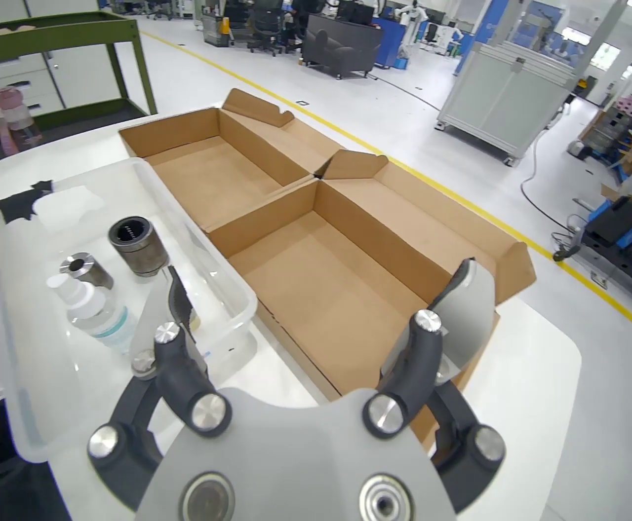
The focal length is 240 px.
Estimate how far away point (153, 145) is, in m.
0.486
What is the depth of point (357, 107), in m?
2.719
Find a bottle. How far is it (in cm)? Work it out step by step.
Pixel: (93, 308)
Edge pixels: (79, 329), (104, 287)
Size in the image = sqrt((104 - 79)^2 + (329 - 287)^2) = 49 px
True size ≈ 4.2 cm
Depth = focal length * true size / size in the image = 240 * 4.2 / 49 = 20.6 cm
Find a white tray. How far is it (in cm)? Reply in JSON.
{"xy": [62, 380], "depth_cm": 23.9}
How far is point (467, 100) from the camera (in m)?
2.434
